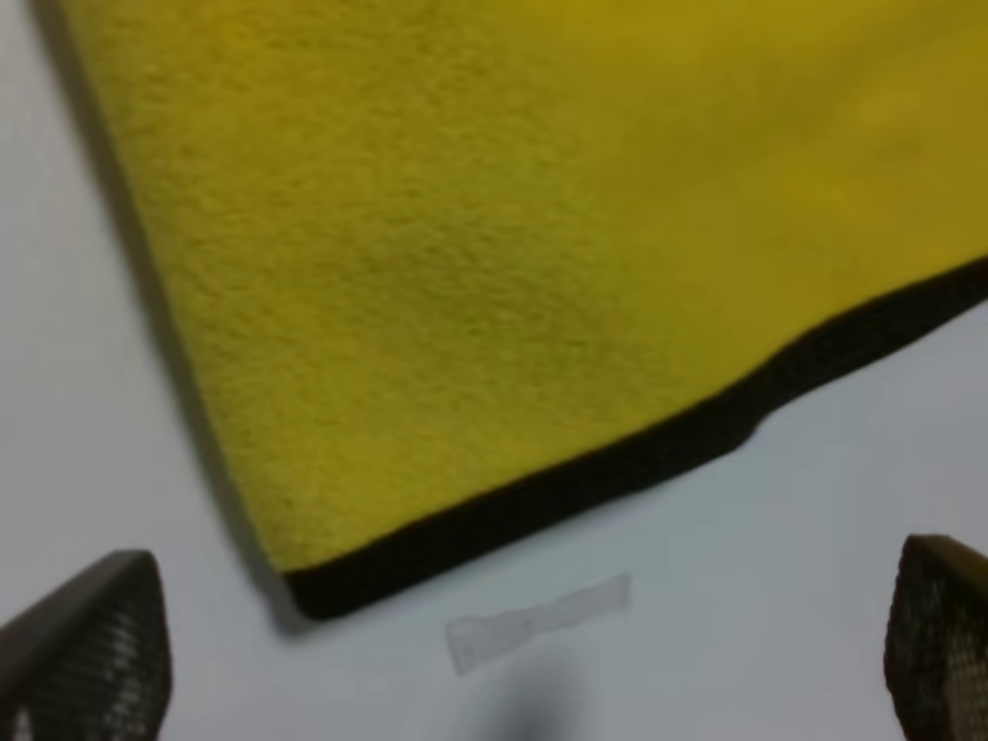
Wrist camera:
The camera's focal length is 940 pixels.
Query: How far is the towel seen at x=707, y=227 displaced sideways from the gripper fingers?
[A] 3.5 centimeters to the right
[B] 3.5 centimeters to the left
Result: A
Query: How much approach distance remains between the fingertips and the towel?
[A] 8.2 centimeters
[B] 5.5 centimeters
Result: B
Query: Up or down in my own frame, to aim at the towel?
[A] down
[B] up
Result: B
